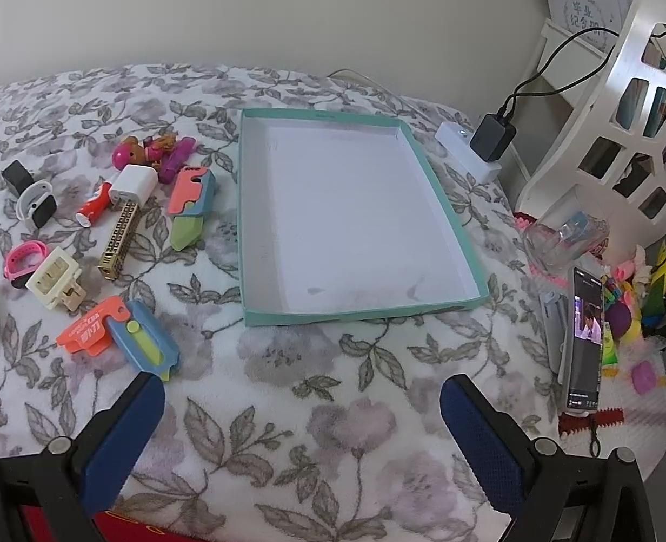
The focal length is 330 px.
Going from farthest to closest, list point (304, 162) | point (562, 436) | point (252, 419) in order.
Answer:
point (304, 162), point (562, 436), point (252, 419)

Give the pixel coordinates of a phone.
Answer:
(585,337)

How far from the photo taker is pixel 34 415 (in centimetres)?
17.0

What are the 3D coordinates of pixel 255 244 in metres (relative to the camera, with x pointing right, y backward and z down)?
(-0.073, -0.308, -0.025)

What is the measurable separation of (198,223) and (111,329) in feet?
0.427

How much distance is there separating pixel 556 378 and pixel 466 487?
170 mm

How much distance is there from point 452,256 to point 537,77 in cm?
50.8

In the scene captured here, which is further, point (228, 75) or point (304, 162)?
point (228, 75)

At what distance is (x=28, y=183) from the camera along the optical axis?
261 mm

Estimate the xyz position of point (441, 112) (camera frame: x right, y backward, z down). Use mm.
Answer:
(214, -563, -300)

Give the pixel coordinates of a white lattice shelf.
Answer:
(646, 112)

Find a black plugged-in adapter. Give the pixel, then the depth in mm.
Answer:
(493, 137), 412 mm

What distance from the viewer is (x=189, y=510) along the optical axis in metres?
0.172

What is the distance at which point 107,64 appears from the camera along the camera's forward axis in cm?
49.3

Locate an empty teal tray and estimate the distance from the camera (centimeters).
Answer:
(351, 215), 35.2 centimeters

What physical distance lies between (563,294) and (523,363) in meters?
0.154

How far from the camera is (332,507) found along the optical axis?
197mm

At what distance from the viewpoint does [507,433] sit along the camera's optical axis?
0.072 meters

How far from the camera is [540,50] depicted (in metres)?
0.452

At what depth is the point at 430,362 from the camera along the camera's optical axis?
11.04 inches

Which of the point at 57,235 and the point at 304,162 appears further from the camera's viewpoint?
the point at 304,162
